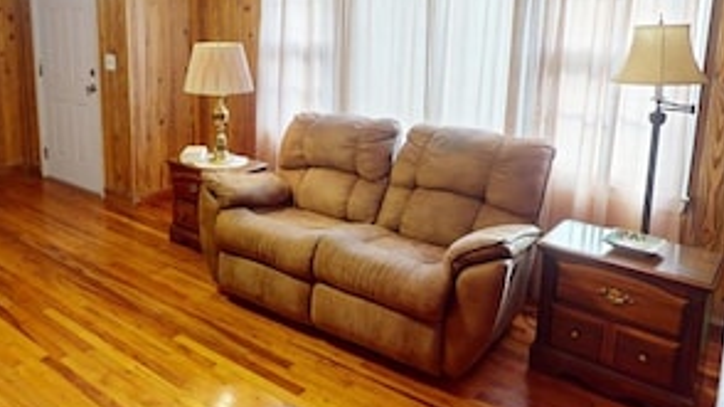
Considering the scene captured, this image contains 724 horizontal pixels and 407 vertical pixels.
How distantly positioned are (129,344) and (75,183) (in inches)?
103

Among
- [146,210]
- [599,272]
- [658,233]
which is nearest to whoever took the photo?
[599,272]

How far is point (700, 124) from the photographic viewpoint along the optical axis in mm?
2837

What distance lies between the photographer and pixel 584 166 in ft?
9.99

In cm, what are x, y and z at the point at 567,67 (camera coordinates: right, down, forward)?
(92, -65, 297)

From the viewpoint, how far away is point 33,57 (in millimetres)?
4780

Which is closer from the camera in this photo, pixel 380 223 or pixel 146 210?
pixel 380 223

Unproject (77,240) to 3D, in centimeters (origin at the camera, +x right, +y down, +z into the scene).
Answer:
(-183, 24, 368)

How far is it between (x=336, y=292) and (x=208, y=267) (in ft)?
3.32

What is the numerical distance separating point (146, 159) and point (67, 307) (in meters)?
1.67

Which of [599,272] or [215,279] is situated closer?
[599,272]

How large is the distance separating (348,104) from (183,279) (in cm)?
141

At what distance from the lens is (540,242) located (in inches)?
103

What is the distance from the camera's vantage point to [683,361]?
2450 mm

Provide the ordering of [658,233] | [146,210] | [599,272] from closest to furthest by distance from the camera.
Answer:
[599,272], [658,233], [146,210]

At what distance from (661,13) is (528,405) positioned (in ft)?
5.53

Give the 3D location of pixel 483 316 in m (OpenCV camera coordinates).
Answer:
(0.42, 0.40, 2.48)

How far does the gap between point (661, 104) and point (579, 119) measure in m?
0.43

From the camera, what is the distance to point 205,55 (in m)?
3.33

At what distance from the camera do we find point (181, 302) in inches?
120

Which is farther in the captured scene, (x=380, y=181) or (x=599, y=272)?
(x=380, y=181)

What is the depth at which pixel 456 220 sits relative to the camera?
295 cm

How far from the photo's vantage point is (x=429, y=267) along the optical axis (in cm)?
257
